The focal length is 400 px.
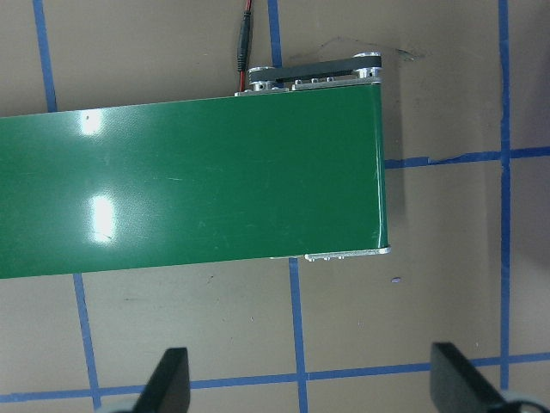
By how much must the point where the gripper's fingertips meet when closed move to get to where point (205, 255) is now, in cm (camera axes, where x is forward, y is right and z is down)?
(21.0, -8.0, -1.2)

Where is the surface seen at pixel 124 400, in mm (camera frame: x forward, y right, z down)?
(471, -186, 234)

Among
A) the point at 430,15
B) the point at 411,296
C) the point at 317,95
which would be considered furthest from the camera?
the point at 411,296

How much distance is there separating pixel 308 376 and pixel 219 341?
0.112 m

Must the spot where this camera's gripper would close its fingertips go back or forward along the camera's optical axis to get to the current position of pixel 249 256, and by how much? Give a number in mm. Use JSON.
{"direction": "forward", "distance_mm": 209}

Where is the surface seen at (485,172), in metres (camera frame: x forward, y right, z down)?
(0.433, 0.224, -0.034)

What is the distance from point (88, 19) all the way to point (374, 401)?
53.0 cm

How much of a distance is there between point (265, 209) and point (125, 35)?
23.7 centimetres

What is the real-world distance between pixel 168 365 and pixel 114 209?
0.266 metres

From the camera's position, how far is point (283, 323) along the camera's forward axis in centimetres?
45.7

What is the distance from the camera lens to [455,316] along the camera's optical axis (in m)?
0.457

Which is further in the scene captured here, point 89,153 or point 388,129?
point 388,129

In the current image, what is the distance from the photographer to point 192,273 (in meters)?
0.449

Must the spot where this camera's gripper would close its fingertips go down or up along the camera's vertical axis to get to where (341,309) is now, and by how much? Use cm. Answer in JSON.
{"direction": "down", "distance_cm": 6.1}

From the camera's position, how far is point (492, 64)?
1.366ft

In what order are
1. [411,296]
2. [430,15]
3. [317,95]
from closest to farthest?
[317,95], [430,15], [411,296]

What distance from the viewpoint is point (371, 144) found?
359 mm

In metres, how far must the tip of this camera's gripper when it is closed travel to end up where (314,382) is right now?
0.344

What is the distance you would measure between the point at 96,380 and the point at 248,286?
8.46 inches

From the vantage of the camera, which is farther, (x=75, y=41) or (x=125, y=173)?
(x=75, y=41)

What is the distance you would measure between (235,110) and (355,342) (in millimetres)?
296

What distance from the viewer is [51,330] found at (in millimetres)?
458

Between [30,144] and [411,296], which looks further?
[411,296]

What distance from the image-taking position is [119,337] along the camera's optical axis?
460 mm

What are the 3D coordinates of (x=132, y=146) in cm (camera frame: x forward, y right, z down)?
(35.7, -13.2, -5.1)

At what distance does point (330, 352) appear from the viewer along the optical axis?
1.518 ft

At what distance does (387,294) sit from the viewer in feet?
1.485
